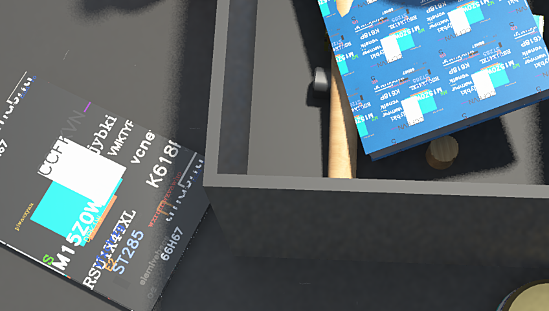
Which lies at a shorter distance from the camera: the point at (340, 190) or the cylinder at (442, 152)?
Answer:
the point at (340, 190)
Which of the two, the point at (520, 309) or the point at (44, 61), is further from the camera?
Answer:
the point at (44, 61)
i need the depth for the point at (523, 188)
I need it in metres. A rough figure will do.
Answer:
0.46 m
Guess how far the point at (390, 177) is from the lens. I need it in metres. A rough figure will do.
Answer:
0.69 m
